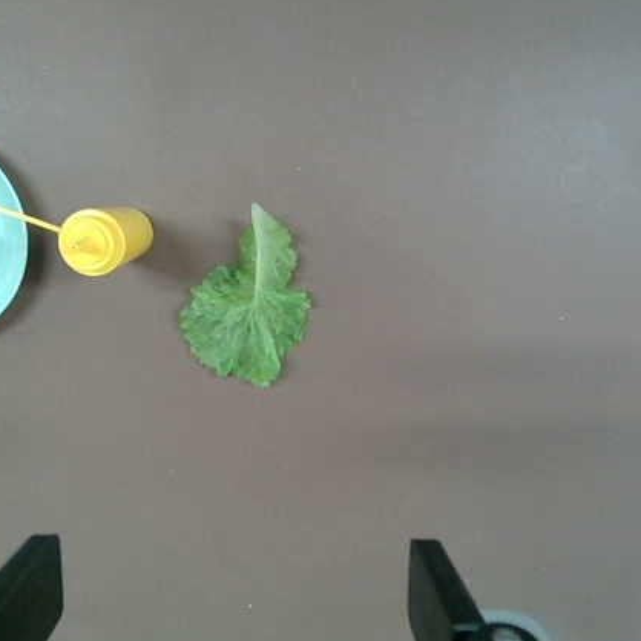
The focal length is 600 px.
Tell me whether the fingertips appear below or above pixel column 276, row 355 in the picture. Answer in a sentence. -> The fingertips appear below pixel column 276, row 355 in the picture.
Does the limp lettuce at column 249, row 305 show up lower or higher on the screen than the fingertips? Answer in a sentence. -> In the photo, the limp lettuce at column 249, row 305 appears higher than the fingertips.
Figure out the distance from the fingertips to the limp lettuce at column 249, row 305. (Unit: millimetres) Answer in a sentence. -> The straight-line distance between the gripper tips and the limp lettuce at column 249, row 305 is 410 millimetres.
